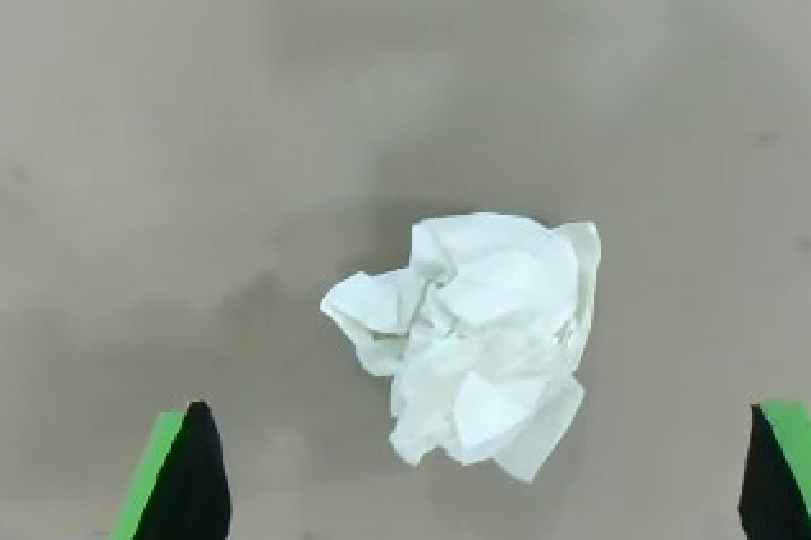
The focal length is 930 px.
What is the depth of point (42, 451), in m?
0.190
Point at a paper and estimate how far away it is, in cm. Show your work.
Position in the image: (479, 326)
Opposite edges: (439, 446), (468, 215)
Apparent size = √((468 - 439)² + (446 - 215)²) = 233 px
Physical size ≈ 4.0 cm
Distance from the camera = focal length × physical size / apparent size = 930 × 4.0 / 233 = 16.0 cm
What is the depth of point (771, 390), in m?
0.193
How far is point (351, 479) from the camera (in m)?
0.193
